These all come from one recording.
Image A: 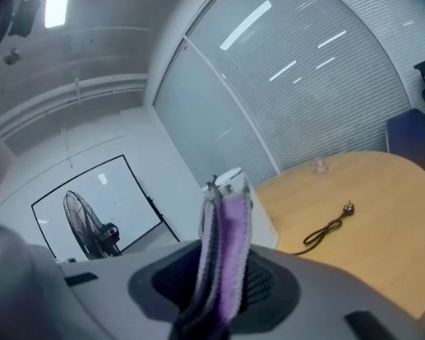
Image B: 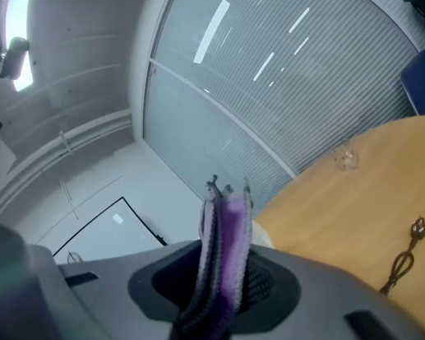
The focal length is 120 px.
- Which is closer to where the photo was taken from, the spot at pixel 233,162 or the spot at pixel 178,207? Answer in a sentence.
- The closer one is the spot at pixel 233,162.
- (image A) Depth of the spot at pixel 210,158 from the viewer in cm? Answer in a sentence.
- It's about 142 centimetres away.
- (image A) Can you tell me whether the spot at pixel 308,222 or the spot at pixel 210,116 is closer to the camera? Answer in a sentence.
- The spot at pixel 308,222 is in front.
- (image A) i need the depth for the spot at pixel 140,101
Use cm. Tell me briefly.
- Depth: 191 centimetres.
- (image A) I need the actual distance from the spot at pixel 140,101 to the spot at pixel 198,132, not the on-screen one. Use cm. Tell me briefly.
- Just about 148 centimetres.
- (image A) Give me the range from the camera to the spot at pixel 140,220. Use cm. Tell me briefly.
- 116 centimetres.
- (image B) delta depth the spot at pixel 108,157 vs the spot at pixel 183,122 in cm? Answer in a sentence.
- Depth difference is 53 centimetres.
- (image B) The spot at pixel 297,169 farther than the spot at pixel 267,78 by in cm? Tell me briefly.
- 14 centimetres, approximately.
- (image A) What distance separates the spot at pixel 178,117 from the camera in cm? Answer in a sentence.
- It's about 151 centimetres away.
